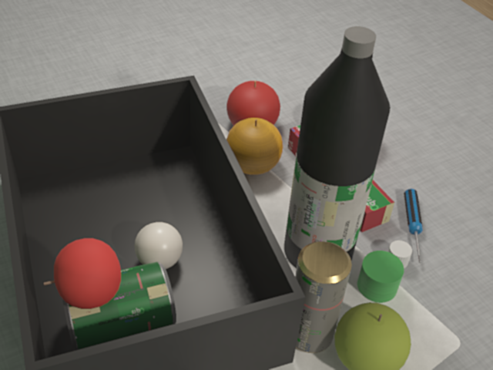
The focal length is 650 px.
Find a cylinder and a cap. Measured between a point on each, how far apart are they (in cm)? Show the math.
Cylinder: at (380, 276), depth ~ 75.4 cm
Cap: at (401, 251), depth ~ 80.2 cm
Offset across the image ~ 4.3 cm
Depth offset = 80.2 - 75.4 = 4.8 cm
Straight-line distance = sqrt(offset across the image**2 + depth offset**2) = sqrt(4.3**2 + 4.8**2) = 6.4 cm
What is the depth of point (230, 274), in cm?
78.9
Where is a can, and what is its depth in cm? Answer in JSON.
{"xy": [321, 293], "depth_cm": 64.0}
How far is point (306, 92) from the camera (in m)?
0.667
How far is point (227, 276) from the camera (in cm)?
78.7
